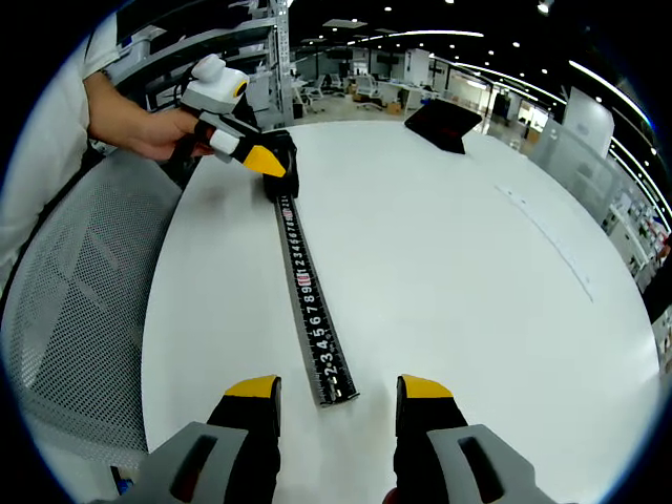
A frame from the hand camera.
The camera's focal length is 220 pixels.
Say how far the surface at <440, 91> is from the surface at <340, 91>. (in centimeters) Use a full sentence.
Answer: As the crow flies, the surface at <440, 91> to the surface at <340, 91> is 245.4 cm.
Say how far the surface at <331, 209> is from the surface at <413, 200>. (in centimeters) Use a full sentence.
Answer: As the crow flies, the surface at <331, 209> to the surface at <413, 200> is 11.1 cm.
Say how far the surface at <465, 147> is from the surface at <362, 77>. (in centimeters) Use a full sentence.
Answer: As the crow flies, the surface at <465, 147> to the surface at <362, 77> is 499.9 cm.
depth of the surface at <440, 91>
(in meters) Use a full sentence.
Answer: In this image, the depth of the surface at <440, 91> is roughly 3.720 m.
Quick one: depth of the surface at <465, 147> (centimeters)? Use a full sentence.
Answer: The range from the camera to the surface at <465, 147> is 44.9 cm.
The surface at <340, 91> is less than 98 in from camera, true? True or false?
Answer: false
